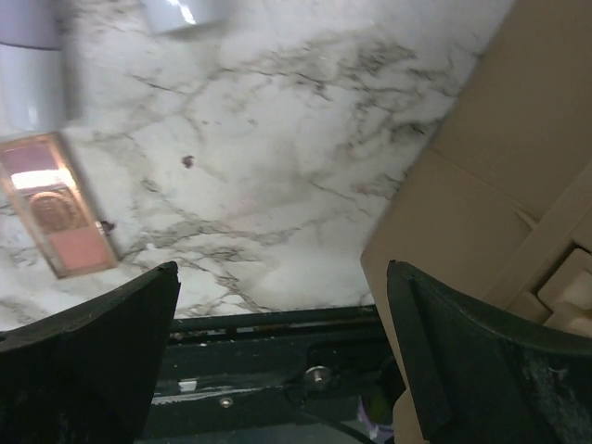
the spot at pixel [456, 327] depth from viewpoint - 8.9 cm
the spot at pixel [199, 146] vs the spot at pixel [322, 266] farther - The spot at pixel [322, 266]
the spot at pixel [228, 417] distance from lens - 37.3 cm
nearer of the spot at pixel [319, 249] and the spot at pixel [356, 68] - The spot at pixel [356, 68]
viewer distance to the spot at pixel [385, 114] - 25.7 cm
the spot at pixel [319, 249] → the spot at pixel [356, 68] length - 14.0 cm
